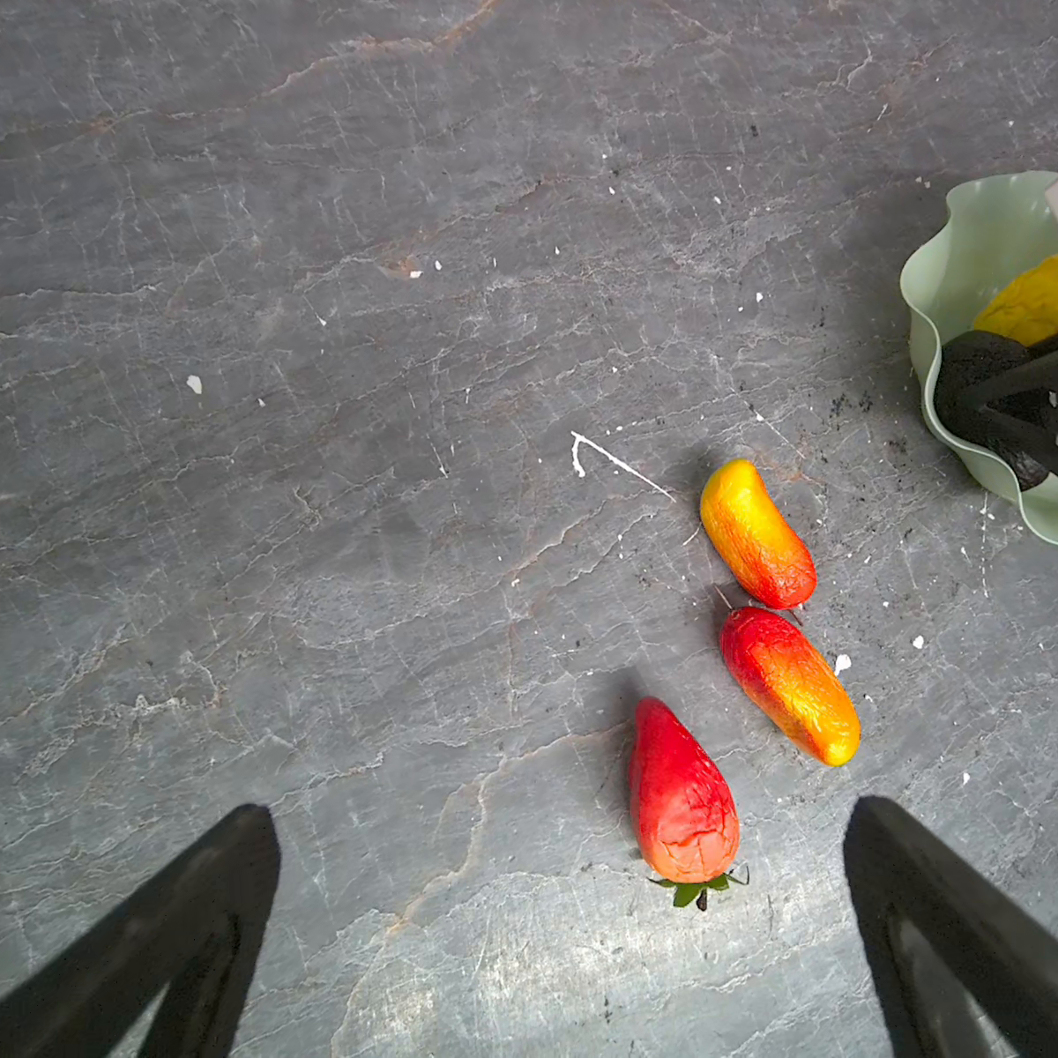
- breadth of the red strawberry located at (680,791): 1.7 in.
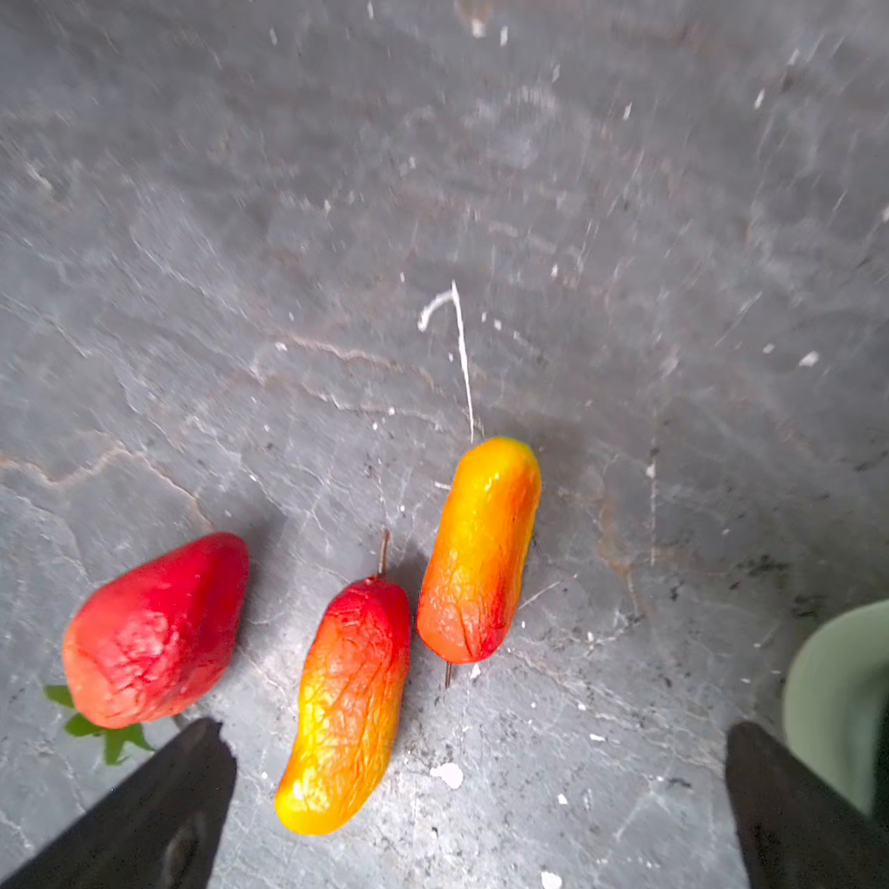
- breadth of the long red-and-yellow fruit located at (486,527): 1.3 in.
